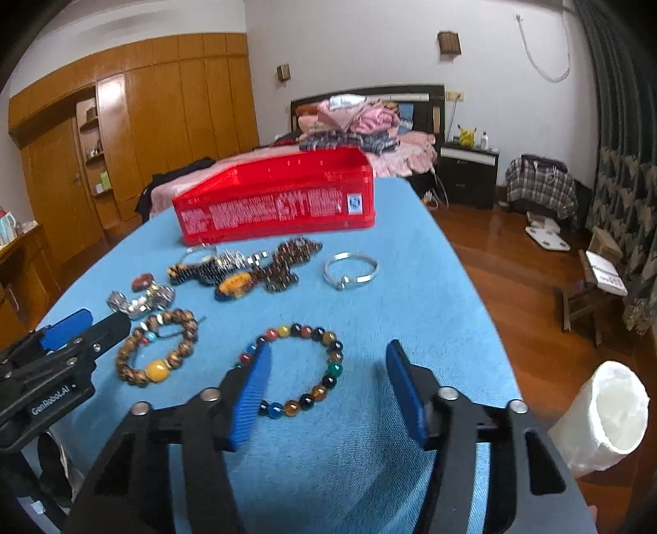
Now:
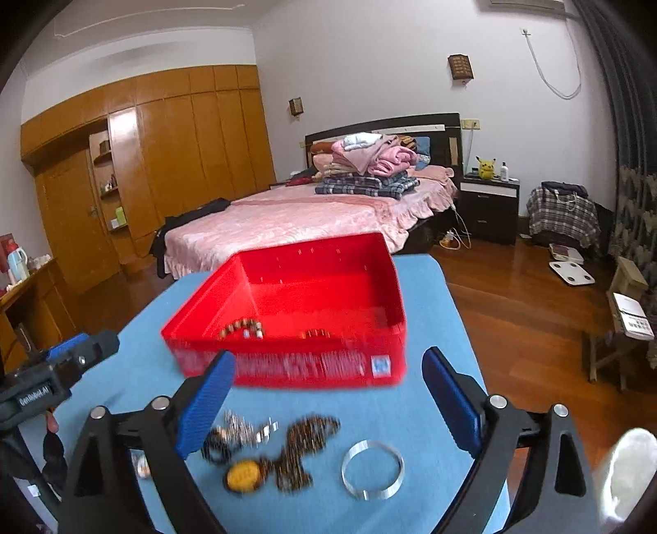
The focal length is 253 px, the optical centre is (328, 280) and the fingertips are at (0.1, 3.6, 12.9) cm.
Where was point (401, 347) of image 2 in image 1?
[370, 189]
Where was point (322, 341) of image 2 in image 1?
[308, 179]
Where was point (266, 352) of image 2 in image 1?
[263, 194]
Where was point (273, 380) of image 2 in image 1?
[267, 223]
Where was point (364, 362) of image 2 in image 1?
[341, 200]
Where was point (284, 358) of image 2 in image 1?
[277, 199]
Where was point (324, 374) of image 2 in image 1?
[309, 211]
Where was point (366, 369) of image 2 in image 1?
[342, 206]
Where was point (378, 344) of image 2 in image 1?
[352, 181]
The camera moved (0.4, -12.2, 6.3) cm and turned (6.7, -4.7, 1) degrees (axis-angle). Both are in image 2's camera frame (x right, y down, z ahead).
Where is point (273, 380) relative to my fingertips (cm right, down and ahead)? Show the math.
Same point in image 1: (267, 223)
Lens distortion: too large to triangulate
Depth ~ 22.0 cm
Right of the camera ~ -5.2 cm
Down from the camera ~ 9.4 cm
From the fingertips = (right, down, depth) - fingertips = (-5.2, 9.4, 22.0) - (0.1, 3.6, 12.9) = (-5.3, 5.8, 9.1) cm
Between the fingers? no
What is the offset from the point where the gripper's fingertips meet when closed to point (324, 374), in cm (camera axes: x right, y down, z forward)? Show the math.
Same point in image 1: (309, 211)
Lens distortion: small
Corrected for the turn = (309, 211) rotated by (-6.7, 4.7, -1) degrees = (329, 242)
Shift in y = 242 - 374 = -132 px
Pixels from centre = 242 - 280 = -38 px
Depth = (focal length * move down - pixels from centre * move ahead) / shift = (253 * (-12.2) - (-38) * 6.3) / (-132) = (-3086.6 - (-239.4)) / (-132) = -2847.2 / (-132) = 21.6 cm
Right of the camera ~ -0.4 cm
Down from the camera ~ 8.4 cm
From the fingertips = (right, down, depth) - fingertips = (-0.4, 8.4, 21.6) - (0.1, 3.6, 12.9) = (-0.5, 4.8, 8.7) cm
Between the fingers? no
